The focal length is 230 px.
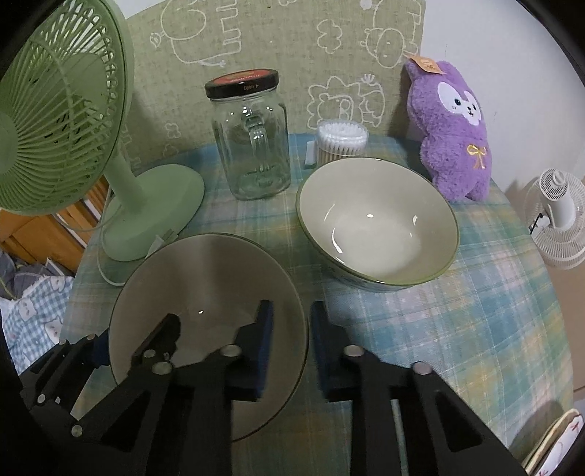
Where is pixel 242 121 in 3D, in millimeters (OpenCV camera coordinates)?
(-43, -113, 171)

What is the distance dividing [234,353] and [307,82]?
1.088 feet

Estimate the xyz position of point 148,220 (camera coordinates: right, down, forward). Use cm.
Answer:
(-16.6, -3.5, 22.5)

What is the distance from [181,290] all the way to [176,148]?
0.935ft

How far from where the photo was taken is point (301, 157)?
29.6cm

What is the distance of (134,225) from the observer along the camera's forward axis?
8.80 inches

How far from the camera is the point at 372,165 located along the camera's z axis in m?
0.182

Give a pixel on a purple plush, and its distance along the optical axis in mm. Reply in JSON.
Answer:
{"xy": [457, 128], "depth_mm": 192}

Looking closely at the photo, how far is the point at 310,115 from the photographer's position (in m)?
0.300

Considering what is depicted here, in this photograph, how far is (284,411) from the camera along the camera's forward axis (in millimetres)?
134

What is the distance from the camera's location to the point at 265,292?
13.8 centimetres

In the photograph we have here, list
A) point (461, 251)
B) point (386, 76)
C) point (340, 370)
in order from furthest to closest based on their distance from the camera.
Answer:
point (386, 76) → point (461, 251) → point (340, 370)

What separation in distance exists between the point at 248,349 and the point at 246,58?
328 mm

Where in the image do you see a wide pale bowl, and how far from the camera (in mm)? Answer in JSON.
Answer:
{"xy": [205, 278], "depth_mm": 156}

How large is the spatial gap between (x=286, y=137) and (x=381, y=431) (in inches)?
9.30

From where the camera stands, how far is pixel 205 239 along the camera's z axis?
14.3cm

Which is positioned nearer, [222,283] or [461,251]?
[222,283]

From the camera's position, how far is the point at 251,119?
0.171 meters

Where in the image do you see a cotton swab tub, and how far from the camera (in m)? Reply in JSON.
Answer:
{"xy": [340, 143], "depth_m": 0.204}

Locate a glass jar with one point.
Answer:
[252, 147]
